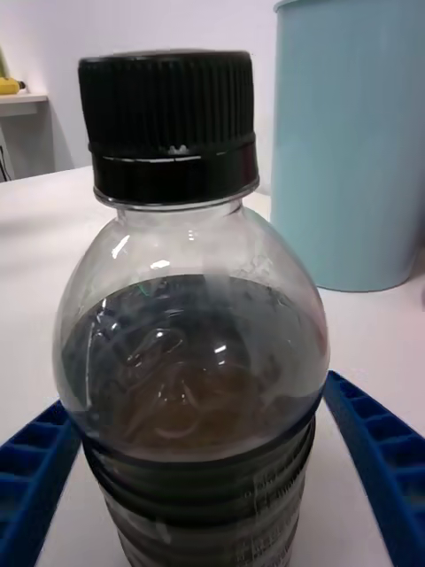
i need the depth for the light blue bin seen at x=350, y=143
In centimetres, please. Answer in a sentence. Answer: The depth of the light blue bin seen at x=350, y=143 is 25.7 centimetres.
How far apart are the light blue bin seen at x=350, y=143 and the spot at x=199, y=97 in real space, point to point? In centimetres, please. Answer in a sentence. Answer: The light blue bin seen at x=350, y=143 and the spot at x=199, y=97 are 22.4 centimetres apart.
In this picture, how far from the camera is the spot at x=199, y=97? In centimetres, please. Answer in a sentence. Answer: The spot at x=199, y=97 lies at roughly 7.2 centimetres from the camera.
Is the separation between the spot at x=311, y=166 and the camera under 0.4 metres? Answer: yes
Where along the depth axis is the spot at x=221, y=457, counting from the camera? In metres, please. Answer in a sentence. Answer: The depth of the spot at x=221, y=457 is 0.080 metres.
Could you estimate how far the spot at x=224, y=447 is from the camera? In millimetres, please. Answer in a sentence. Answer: The z-distance from the camera to the spot at x=224, y=447 is 80 millimetres.
